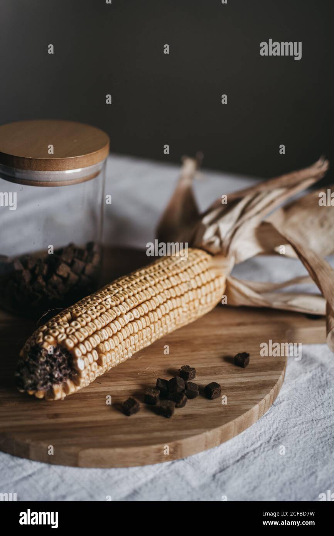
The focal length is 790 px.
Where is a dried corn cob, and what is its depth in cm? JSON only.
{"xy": [117, 324], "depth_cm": 49.3}
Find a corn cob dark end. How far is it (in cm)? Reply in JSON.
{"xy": [44, 369], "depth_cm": 46.2}
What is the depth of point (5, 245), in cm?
58.7
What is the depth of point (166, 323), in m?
0.531
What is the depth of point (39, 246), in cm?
58.1
